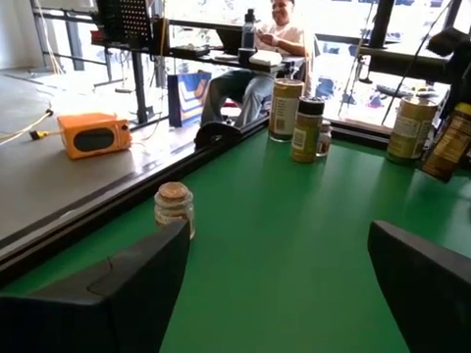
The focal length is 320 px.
1. To reach the yellow lid at (465, 108), does the small spice jar at (173, 196) need to go left or right, judging by the image?
Right
2. The small spice jar at (173, 196) doesn't move. Which direction in the frame, up or down, does the yellow lid at (465, 108) have to travel to reach it?
Down
3. Moving 10 cm along the pointing direction, do the gripper's fingertips undershoot the small spice jar at (173, 196)? Write 1 for yes and 0 for no.
1
